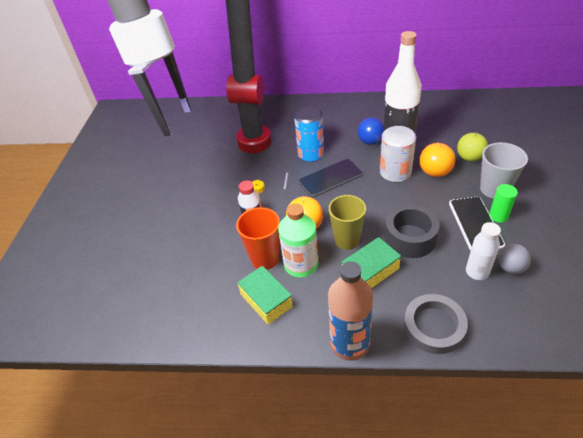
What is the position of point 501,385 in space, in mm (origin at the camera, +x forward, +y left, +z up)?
(1586, -703, -557)

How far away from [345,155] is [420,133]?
0.692ft

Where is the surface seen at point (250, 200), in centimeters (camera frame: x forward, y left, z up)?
(98.8, 8.5, 3.9)

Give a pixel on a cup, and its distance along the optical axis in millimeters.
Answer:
(347, 228), 923 millimeters

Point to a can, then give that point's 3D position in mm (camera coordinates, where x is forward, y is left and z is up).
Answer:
(397,153), at (1044, -233, 144)

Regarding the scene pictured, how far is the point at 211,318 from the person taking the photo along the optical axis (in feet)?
2.941

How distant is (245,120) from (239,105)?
0.133 ft

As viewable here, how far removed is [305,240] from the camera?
0.870m

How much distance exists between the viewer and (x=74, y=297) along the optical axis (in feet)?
3.141

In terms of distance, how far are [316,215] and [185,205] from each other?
0.326 m

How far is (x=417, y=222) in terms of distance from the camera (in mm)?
999

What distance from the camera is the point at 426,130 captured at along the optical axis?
1.232 m

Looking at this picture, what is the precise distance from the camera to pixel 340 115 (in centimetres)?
131.1

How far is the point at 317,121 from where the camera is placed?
1101 millimetres

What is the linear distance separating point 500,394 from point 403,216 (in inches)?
36.85

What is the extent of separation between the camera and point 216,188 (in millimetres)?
1146

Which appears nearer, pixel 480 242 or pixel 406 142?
pixel 480 242

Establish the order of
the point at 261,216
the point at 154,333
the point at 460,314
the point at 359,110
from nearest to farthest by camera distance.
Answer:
the point at 460,314
the point at 154,333
the point at 261,216
the point at 359,110

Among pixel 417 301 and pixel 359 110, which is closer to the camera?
pixel 417 301

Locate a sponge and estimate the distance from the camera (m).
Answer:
(376, 262), 0.903 m

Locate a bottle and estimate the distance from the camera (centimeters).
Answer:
(483, 252), 84.7 centimeters
